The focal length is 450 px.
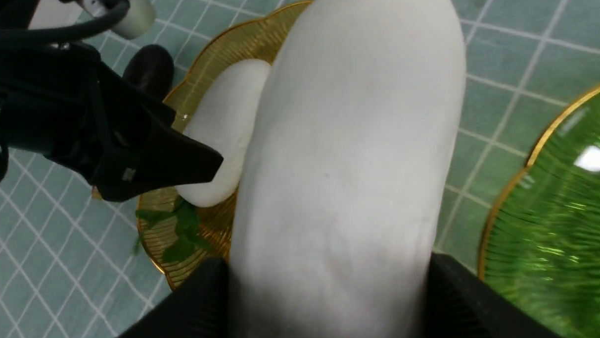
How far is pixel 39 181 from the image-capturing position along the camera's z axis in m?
0.526

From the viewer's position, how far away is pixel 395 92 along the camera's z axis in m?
0.093

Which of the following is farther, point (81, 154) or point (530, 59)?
point (530, 59)

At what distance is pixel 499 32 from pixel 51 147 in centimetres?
29.7

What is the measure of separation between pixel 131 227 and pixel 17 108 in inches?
8.49

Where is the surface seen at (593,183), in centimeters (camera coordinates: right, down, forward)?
(16.1, 0.8, 24.3)

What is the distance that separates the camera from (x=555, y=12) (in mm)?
303

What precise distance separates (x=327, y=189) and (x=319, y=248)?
0.46 inches

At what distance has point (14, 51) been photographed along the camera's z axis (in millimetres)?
221

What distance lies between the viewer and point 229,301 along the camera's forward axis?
106mm

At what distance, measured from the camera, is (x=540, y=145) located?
26.0cm

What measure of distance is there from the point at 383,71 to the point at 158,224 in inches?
12.20

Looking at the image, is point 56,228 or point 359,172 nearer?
point 359,172

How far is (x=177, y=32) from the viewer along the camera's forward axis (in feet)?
1.629

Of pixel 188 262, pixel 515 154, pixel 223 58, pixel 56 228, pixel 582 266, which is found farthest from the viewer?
pixel 56 228

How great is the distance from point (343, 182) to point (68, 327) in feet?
1.398

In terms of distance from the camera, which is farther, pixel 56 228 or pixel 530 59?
pixel 56 228

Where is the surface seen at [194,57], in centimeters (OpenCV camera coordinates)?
(-10.9, -11.5, 46.9)

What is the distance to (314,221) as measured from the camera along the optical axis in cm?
8.9

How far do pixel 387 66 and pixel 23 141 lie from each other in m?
0.218

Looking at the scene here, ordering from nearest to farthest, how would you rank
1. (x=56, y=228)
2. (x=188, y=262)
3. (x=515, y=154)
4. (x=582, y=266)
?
(x=582, y=266) → (x=515, y=154) → (x=188, y=262) → (x=56, y=228)

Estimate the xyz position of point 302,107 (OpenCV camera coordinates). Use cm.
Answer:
(0.1, -1.3, 9.7)

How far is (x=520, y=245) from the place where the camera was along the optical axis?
240 millimetres
